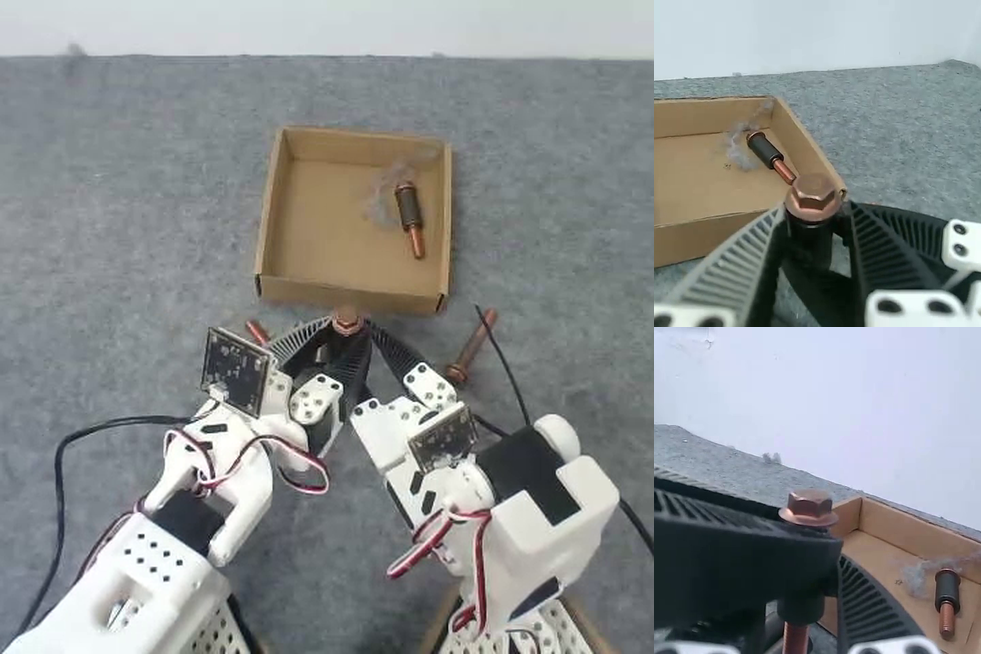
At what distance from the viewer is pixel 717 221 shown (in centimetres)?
21.1

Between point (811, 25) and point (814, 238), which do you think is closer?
point (814, 238)

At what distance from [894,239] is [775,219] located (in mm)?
44

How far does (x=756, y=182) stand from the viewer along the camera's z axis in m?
0.290

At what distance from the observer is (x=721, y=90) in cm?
43.7

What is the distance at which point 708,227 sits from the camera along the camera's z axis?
8.27 inches

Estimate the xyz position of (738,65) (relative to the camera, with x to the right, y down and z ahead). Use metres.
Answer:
(-0.119, -0.147, 0.468)

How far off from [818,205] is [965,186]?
0.924 ft

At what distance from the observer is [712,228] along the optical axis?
212 mm

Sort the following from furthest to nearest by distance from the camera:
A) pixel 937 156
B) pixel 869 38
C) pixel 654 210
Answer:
pixel 869 38 → pixel 937 156 → pixel 654 210

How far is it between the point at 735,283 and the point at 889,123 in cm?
37.7

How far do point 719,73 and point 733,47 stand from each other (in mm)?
44

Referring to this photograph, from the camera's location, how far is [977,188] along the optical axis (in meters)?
0.347

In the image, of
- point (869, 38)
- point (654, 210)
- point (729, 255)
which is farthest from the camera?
point (869, 38)

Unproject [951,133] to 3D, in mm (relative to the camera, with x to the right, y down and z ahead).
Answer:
(187, -41, 428)

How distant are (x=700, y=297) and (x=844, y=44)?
0.517 metres

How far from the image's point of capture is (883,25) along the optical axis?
54.1 cm

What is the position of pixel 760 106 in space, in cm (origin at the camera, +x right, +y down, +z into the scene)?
(-6.3, -6.2, 33.8)

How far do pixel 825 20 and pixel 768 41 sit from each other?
3.84 inches

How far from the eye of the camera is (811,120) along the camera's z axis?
410mm

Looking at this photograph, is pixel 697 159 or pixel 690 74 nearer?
pixel 697 159

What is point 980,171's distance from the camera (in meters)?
0.370
